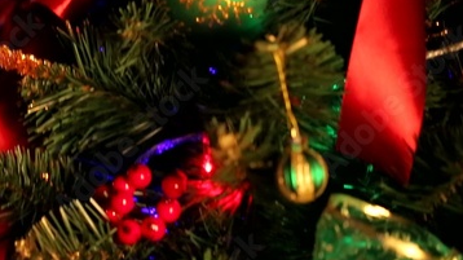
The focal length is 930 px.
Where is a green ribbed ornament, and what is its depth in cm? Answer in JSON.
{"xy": [301, 175], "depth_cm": 51.2}
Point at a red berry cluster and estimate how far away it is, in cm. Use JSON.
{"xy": [128, 205], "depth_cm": 59.1}
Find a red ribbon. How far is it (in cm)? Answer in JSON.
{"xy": [4, 114], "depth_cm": 68.7}
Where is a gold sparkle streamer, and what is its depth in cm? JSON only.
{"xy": [7, 58], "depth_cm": 63.5}
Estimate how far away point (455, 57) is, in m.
0.616
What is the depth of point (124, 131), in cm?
62.3
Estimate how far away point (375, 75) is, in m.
0.550
